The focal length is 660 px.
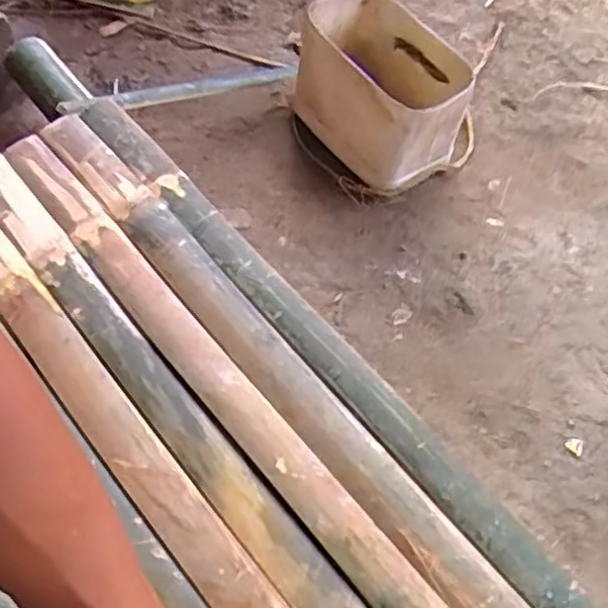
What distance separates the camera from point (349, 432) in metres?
0.484

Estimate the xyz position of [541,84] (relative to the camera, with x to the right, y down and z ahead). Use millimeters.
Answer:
(300, -277, 846)

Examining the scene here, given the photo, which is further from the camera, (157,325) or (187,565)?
(157,325)

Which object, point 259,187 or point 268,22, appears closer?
point 259,187

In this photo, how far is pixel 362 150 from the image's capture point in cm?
71.0

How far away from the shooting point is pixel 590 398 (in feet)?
1.963

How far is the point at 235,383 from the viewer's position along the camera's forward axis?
1.619ft

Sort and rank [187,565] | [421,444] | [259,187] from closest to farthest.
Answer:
[187,565] → [421,444] → [259,187]

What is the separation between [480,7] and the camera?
0.918 meters

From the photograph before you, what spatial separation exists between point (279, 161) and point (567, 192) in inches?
12.83

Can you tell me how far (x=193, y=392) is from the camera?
19.57 inches

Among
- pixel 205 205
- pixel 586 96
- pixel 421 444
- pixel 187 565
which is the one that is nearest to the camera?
pixel 187 565

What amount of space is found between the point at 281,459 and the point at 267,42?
1.989 ft

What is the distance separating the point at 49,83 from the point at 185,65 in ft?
0.649

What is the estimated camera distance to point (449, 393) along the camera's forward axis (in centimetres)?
59.8

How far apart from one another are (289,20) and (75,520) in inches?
30.22

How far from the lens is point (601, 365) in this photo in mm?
618

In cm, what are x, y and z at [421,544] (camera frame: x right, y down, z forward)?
(8.1, 16.6, 45.0)

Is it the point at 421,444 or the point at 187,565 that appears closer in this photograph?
the point at 187,565

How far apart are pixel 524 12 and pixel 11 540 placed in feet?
3.058

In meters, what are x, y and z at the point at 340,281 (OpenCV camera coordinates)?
(0.036, -0.022, 0.655)

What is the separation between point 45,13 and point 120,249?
1.767 ft

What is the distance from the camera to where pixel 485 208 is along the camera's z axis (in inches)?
28.54
